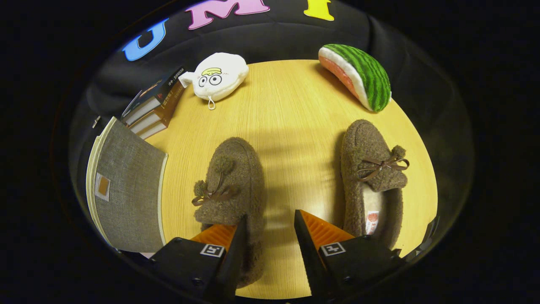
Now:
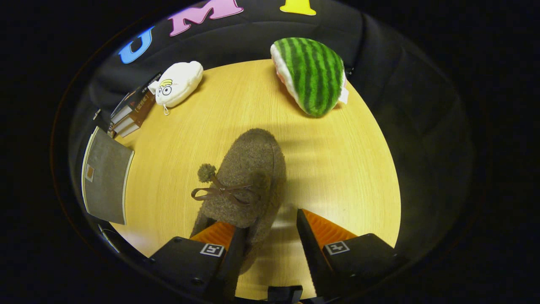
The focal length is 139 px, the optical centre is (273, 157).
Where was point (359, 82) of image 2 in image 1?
hidden
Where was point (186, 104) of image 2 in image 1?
[235, 98]
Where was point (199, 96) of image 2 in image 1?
[249, 90]
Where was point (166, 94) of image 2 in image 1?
[215, 84]
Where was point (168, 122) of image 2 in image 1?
[219, 116]
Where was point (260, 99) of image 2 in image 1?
[326, 95]
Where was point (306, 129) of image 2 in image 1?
[371, 123]
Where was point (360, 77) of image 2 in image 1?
hidden
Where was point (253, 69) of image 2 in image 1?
[296, 68]
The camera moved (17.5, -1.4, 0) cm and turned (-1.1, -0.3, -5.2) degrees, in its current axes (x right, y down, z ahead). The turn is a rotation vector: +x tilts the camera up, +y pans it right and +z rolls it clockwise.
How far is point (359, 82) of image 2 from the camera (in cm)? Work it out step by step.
Same point in image 1: hidden, so can't triangulate
Depth ≈ 56.7 cm
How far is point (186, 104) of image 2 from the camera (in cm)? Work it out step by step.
Same point in image 1: (235, 98)
Lens distortion: too large to triangulate
Depth ≈ 31.4 cm
